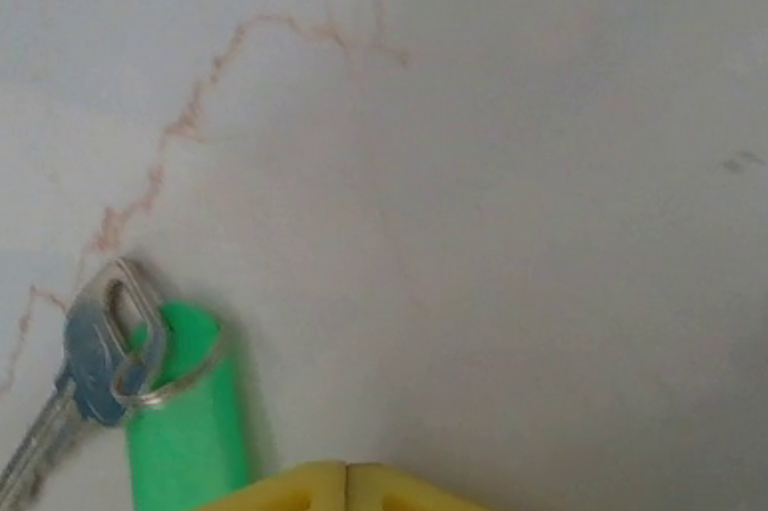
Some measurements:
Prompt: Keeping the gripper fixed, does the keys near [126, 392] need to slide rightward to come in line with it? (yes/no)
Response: yes

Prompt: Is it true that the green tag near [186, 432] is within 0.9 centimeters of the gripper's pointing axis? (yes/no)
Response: no

